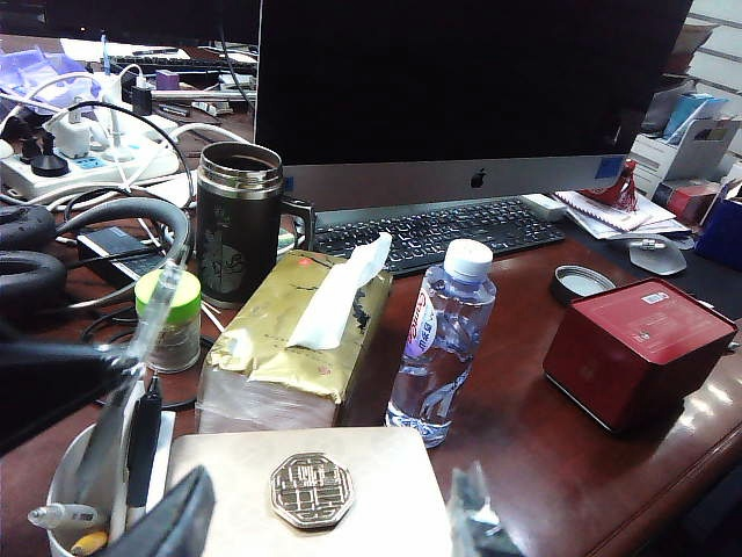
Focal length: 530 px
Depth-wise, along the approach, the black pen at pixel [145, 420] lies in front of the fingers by 13.8 cm.
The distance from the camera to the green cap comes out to 43.0 cm.
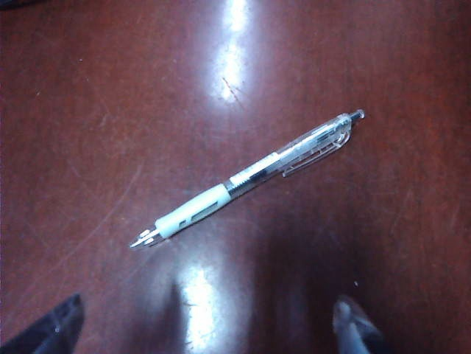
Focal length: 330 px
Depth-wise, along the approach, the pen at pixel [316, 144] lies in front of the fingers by 10.5 cm.
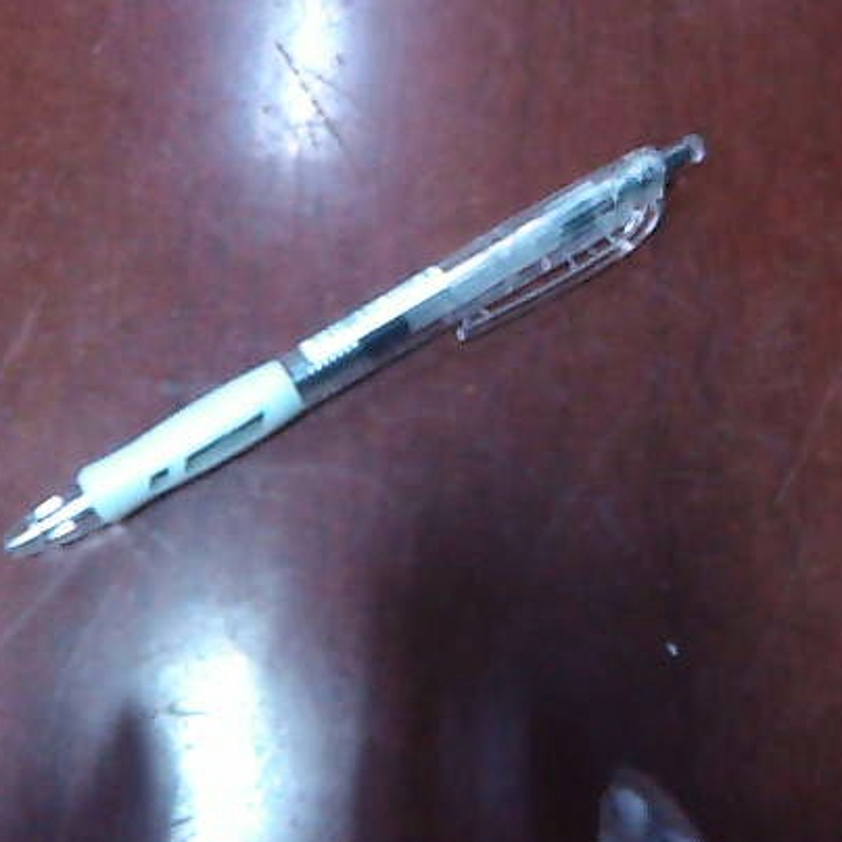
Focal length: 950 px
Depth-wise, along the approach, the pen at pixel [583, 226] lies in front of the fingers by 10.6 cm.
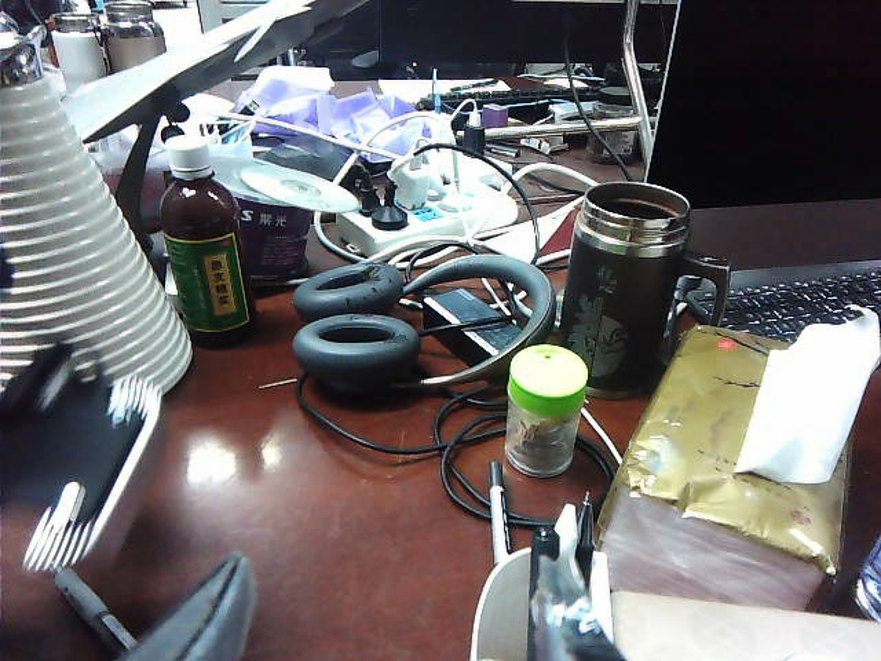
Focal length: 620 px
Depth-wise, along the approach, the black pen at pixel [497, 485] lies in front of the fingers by 23.1 cm.
